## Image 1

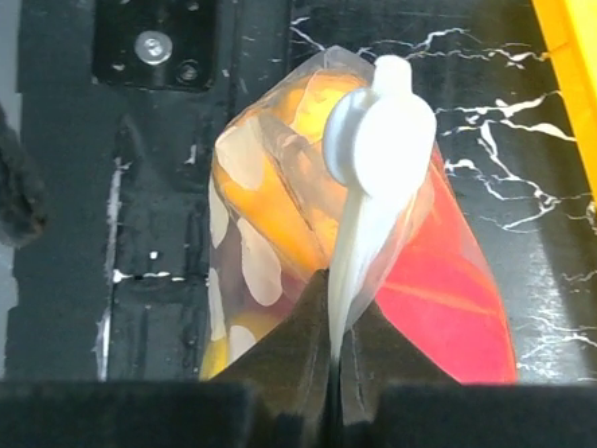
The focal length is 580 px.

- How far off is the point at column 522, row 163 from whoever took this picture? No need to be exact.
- 36 cm
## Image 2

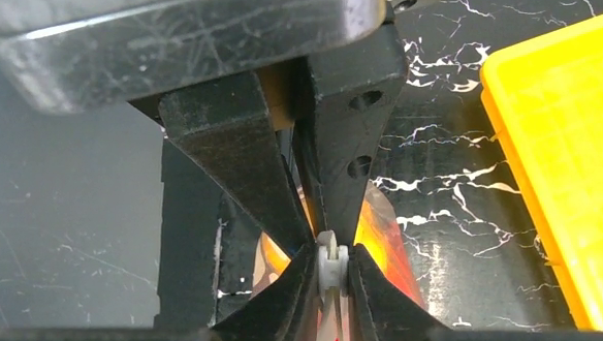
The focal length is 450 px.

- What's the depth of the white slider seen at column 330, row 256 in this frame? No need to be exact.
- 14 cm
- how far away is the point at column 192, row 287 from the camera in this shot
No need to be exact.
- 42 cm
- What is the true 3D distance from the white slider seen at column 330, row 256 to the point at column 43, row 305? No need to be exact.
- 39 cm
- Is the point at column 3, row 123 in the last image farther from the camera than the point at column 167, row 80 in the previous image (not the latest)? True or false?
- True
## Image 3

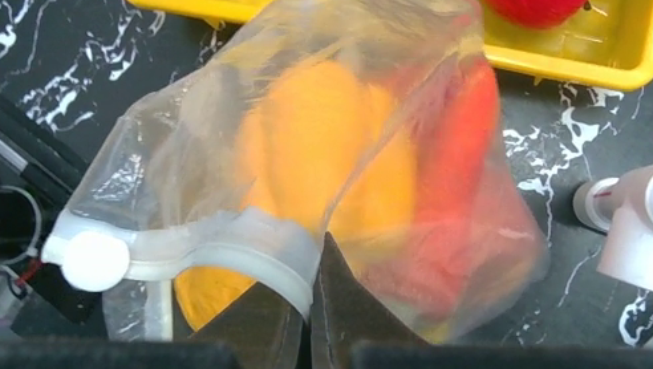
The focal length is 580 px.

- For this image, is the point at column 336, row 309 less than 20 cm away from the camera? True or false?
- True
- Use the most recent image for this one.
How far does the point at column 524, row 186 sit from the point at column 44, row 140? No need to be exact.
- 40 cm
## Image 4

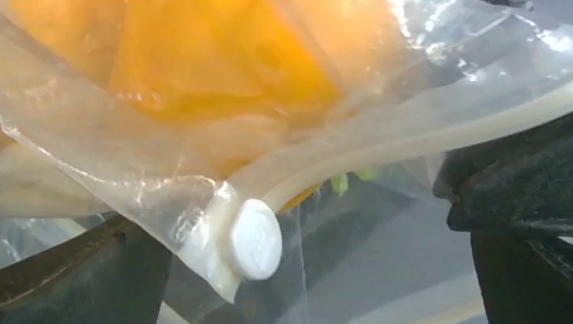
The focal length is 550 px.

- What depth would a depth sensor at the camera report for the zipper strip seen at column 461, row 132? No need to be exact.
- 9 cm
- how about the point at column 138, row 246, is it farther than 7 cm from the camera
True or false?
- True
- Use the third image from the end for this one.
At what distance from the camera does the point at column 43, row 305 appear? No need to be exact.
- 43 cm
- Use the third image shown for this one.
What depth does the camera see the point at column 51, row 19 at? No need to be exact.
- 50 cm
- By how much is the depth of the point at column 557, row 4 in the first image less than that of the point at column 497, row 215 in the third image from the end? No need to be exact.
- 10 cm
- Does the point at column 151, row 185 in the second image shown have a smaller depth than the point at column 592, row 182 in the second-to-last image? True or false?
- False
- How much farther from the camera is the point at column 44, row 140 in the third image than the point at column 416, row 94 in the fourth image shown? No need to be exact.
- 40 cm
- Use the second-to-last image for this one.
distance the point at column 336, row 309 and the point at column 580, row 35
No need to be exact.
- 39 cm
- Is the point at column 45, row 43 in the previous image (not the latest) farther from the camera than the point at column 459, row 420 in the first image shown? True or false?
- True
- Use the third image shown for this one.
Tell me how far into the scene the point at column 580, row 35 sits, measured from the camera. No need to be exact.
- 41 cm
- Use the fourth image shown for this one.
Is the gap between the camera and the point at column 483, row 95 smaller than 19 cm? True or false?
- True
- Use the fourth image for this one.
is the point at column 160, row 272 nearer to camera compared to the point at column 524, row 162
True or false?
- False
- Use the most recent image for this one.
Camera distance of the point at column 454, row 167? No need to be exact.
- 10 cm
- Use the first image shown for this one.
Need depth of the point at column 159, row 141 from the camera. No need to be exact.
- 35 cm
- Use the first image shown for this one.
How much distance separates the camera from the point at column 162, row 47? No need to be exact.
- 35 cm
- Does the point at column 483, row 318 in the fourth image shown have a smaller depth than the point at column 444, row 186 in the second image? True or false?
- False
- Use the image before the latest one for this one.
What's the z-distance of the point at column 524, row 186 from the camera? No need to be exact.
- 42 cm
